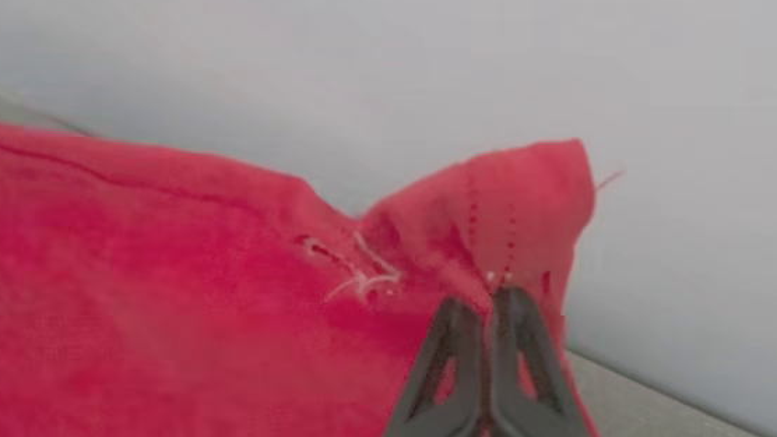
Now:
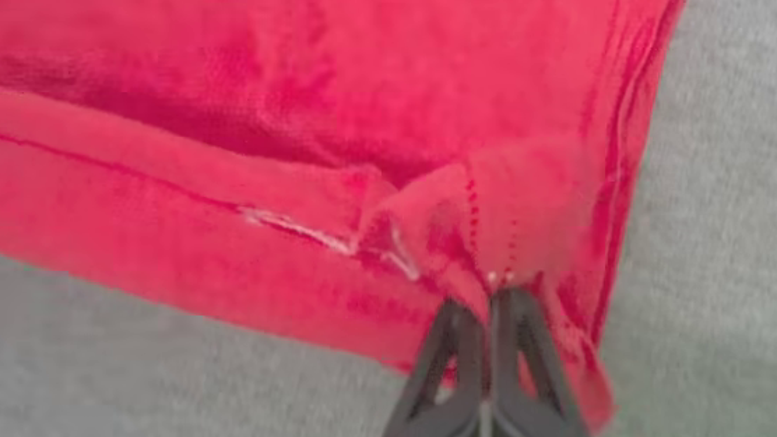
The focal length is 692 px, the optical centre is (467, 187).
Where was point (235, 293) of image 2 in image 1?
out of view
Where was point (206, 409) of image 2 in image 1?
out of view
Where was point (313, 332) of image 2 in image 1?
out of view
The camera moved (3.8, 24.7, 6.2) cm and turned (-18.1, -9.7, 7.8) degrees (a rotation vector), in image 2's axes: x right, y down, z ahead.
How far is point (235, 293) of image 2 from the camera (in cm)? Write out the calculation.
Same point in image 1: out of view, so can't triangulate
Estimated depth: about 19.4 cm
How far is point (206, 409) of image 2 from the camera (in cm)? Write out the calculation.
Same point in image 1: out of view, so can't triangulate
Estimated depth: about 19.6 cm
